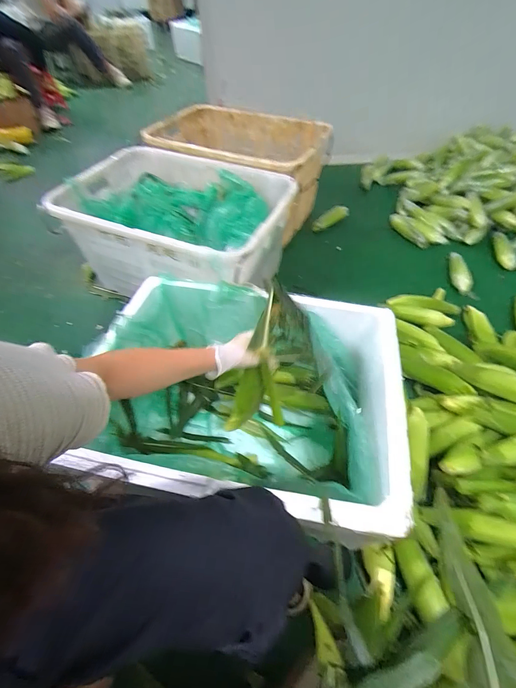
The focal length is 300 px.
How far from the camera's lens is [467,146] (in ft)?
5.154

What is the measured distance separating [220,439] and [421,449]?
483mm

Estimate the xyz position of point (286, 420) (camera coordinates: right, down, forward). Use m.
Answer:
(0.077, 0.206, 0.813)

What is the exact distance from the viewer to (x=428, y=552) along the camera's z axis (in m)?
0.643

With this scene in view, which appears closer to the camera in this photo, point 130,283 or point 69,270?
point 130,283

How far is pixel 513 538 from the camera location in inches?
22.15

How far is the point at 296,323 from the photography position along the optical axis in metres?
0.679

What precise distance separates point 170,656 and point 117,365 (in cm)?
56.5

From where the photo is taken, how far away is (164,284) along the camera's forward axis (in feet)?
2.395

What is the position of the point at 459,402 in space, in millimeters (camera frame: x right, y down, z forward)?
(515, 149, 776)

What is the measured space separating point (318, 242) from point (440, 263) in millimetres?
526

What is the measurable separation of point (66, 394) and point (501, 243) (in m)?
1.553

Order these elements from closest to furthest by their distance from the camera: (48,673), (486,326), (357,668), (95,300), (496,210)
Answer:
(357,668) < (48,673) < (486,326) < (95,300) < (496,210)

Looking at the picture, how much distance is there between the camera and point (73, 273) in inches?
45.50

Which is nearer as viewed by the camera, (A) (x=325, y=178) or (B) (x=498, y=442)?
(B) (x=498, y=442)

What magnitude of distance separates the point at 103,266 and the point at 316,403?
32.19 inches

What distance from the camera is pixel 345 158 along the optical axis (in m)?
1.737

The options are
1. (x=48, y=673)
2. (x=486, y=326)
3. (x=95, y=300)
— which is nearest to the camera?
(x=48, y=673)

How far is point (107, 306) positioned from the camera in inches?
45.37

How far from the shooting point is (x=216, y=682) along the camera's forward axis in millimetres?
540

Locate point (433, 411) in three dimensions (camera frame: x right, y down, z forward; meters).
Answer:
(0.468, 0.180, 0.808)

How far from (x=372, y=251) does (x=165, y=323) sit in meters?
1.038

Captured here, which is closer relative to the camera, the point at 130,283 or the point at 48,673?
the point at 48,673
